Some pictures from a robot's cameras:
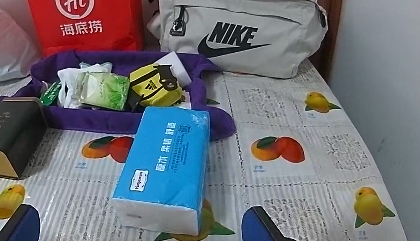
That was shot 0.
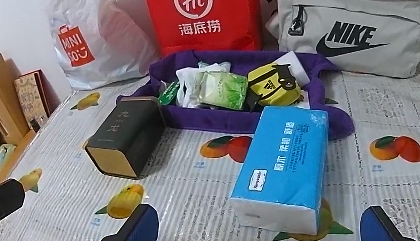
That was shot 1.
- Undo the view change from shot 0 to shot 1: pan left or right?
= right
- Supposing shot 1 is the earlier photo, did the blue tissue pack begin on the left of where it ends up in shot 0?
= no
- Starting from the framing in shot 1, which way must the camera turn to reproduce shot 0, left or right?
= right
